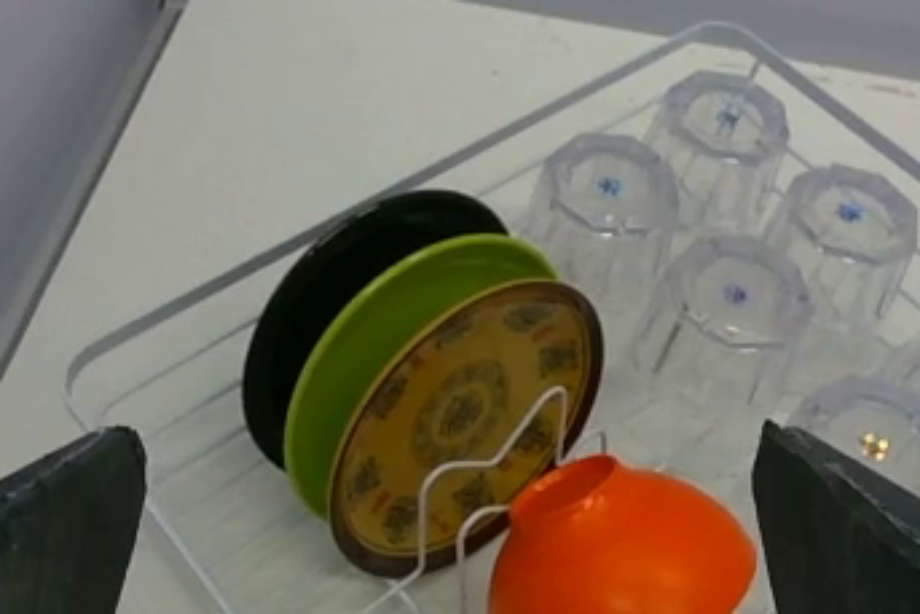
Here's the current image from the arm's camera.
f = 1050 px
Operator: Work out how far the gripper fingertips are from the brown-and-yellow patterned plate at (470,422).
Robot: It measures 12.2 inches.
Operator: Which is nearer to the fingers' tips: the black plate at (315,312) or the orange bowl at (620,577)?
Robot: The nearer one: the orange bowl.
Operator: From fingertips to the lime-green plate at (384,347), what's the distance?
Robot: It measures 10.9 inches.
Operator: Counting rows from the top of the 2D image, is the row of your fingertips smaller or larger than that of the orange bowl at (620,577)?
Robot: The row number is smaller for the fingertips.
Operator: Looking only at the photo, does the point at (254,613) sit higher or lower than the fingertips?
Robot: The point at (254,613) is lower in the photo.
